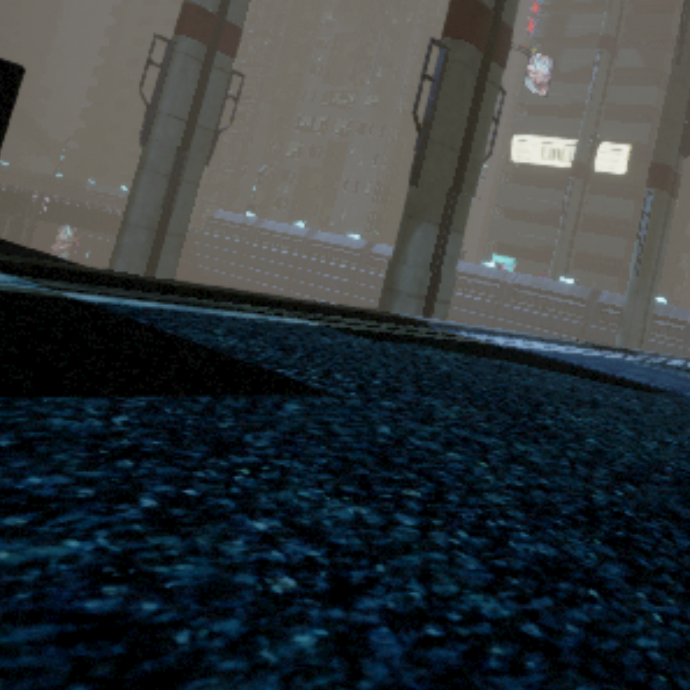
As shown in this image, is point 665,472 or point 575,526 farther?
point 665,472

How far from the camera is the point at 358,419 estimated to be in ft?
6.39

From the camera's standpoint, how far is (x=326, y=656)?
0.82 meters

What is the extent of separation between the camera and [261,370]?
7.70ft

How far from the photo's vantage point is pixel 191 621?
84 cm

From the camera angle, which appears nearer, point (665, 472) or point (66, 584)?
point (66, 584)

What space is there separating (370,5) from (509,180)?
23.5 meters

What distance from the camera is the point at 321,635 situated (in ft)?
2.80

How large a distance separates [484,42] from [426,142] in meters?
3.01

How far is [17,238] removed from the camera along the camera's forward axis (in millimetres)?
57294

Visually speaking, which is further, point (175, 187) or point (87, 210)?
point (87, 210)

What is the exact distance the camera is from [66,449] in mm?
1277

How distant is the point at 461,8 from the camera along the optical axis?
1631 centimetres

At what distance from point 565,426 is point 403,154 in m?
76.7

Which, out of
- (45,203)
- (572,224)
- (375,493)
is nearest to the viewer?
(375,493)

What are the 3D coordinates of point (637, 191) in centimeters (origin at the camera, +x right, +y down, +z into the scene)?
(2257, -1167, 5373)

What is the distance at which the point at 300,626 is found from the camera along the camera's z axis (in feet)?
2.84

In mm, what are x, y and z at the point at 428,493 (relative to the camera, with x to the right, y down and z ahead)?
(162, 261, 1432)

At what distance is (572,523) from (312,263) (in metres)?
56.1

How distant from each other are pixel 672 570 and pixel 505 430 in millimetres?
949

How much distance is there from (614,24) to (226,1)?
32.8 metres

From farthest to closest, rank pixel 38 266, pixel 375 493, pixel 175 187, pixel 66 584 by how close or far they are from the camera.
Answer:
1. pixel 175 187
2. pixel 38 266
3. pixel 375 493
4. pixel 66 584

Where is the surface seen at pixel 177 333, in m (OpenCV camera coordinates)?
(-0.56, -0.06, 2.73)
